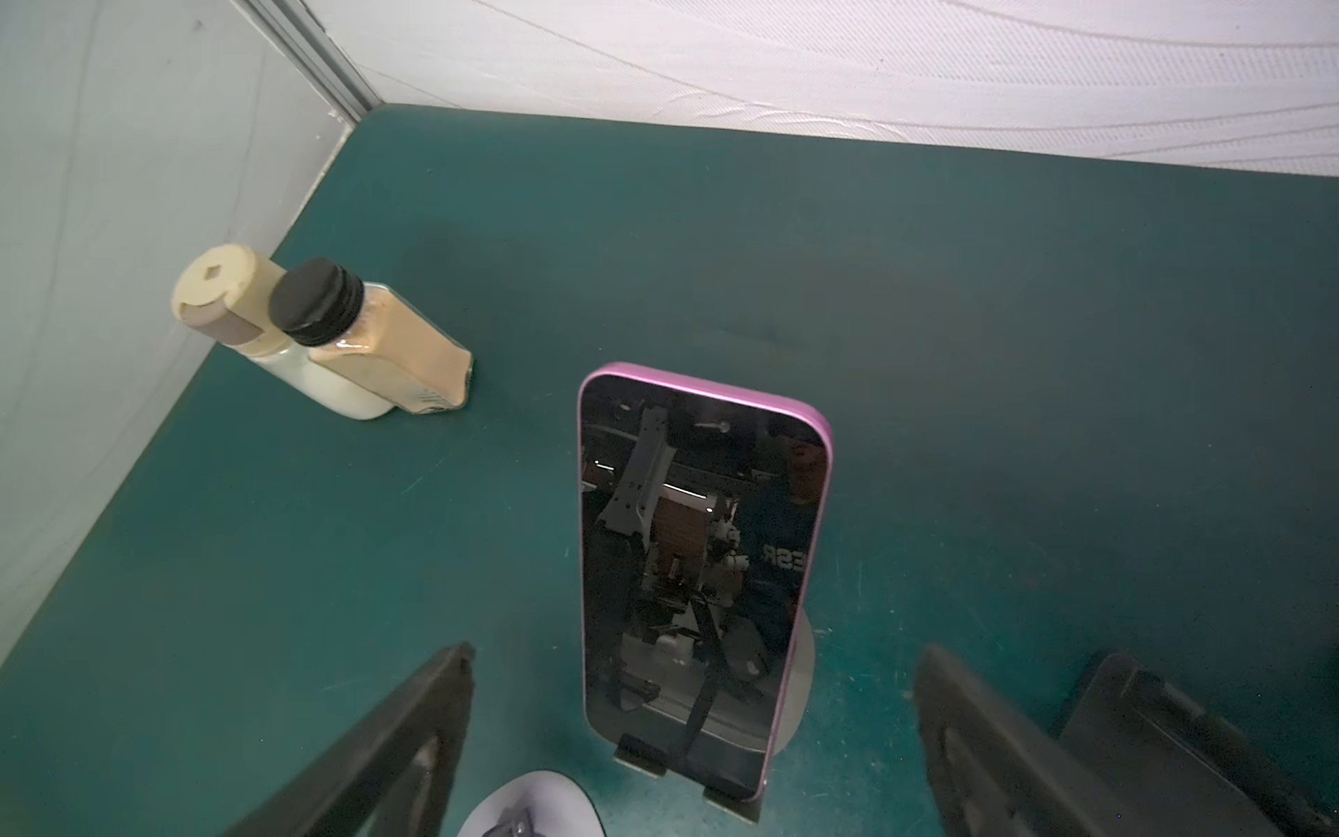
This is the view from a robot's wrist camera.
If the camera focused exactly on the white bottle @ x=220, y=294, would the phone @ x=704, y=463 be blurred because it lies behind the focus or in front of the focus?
in front of the focus

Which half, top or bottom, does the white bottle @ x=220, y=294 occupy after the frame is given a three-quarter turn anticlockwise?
top

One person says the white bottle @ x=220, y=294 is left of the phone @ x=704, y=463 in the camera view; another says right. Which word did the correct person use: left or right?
left

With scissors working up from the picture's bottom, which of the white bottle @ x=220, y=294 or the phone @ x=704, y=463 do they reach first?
the phone

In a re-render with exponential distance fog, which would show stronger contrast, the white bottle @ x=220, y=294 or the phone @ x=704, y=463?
the phone

